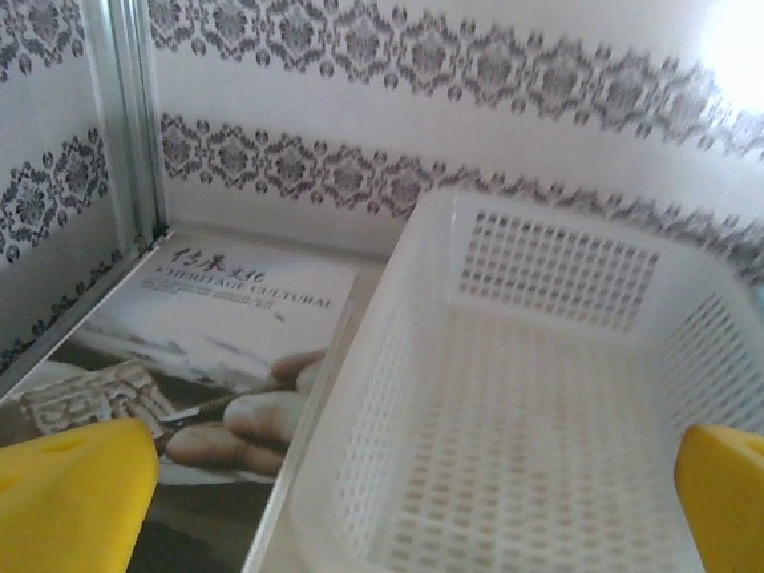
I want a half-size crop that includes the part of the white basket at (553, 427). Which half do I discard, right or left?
left
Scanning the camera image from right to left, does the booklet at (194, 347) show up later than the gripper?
yes
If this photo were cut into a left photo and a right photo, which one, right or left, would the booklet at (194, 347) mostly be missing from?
right
